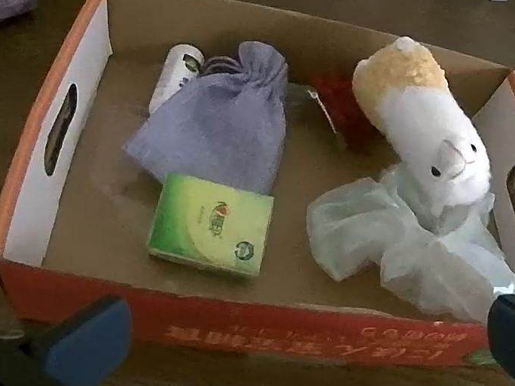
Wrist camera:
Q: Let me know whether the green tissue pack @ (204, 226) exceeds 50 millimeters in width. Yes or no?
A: yes
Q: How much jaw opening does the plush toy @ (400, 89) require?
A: about 50 millimeters
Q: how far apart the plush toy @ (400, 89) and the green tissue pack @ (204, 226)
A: about 148 millimeters
